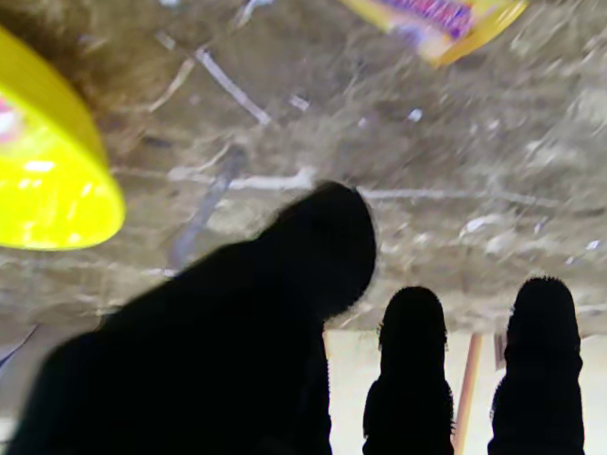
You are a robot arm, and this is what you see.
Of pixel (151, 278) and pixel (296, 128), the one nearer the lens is pixel (296, 128).
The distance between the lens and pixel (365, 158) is 24.3 cm.
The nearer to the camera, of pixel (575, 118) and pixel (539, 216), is pixel (575, 118).
